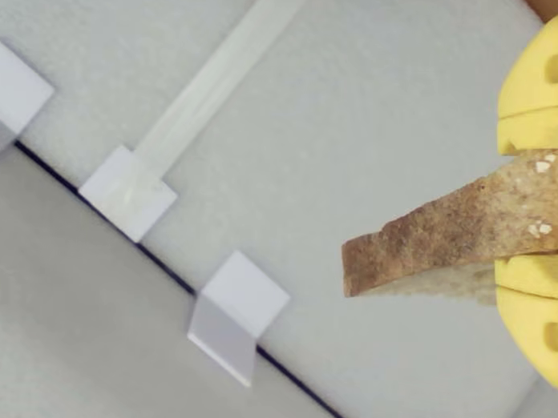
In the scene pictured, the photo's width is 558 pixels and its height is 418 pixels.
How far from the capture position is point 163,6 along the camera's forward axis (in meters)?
0.498

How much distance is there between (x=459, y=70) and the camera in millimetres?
634

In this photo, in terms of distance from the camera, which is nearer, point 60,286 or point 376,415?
point 60,286

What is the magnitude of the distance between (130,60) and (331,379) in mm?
352

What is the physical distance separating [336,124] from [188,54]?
157 mm

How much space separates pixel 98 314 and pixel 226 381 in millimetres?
129

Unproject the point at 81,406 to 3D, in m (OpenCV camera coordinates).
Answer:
(-0.134, 0.136, 0.398)

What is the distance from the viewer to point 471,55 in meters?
0.637

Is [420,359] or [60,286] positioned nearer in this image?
[60,286]

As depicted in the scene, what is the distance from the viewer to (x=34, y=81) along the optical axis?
1.516 feet

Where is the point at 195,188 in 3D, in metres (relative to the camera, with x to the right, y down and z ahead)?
(-0.073, -0.018, 0.529)

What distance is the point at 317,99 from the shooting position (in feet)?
1.874

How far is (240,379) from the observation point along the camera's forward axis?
49.3 cm

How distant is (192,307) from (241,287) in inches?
2.27

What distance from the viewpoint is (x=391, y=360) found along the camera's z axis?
24.14 inches

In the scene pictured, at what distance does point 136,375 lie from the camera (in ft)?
1.435

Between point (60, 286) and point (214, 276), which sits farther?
point (214, 276)

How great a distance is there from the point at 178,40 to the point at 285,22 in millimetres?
101

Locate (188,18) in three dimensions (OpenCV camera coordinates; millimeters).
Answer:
(-76, -163, 507)

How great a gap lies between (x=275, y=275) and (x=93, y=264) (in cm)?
18.3

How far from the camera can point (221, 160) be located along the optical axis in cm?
53.7
